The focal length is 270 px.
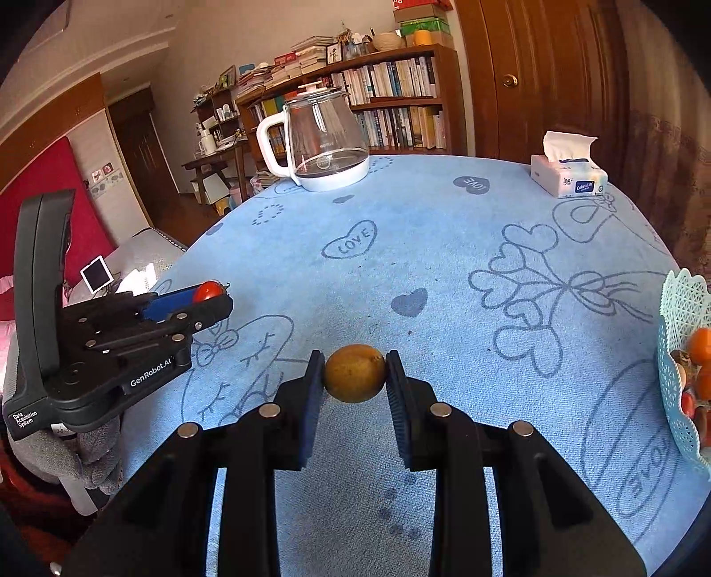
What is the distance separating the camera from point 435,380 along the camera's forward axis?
183mm

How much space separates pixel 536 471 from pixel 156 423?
278 mm

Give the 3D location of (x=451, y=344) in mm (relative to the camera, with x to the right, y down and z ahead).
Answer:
(77, 42, 202)

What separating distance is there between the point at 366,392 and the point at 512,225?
29.6 cm

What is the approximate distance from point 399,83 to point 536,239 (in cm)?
120.8

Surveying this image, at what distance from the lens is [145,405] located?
0.652 ft

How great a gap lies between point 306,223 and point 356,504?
356mm

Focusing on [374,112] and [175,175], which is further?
[175,175]

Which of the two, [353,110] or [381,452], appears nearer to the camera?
[381,452]

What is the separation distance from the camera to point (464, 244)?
287mm

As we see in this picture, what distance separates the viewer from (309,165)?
1.501 ft

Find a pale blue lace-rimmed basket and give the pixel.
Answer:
(680, 311)

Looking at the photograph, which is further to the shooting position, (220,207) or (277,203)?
(220,207)

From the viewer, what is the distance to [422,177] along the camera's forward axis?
1.454 feet

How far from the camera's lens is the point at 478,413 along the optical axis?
0.512ft

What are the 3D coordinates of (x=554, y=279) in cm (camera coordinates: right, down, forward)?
(20.1, -1.1, 21.9)

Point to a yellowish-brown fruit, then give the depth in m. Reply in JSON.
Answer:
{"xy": [354, 374], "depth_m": 0.106}

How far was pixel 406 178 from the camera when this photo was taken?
451mm

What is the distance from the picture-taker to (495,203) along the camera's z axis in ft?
1.109
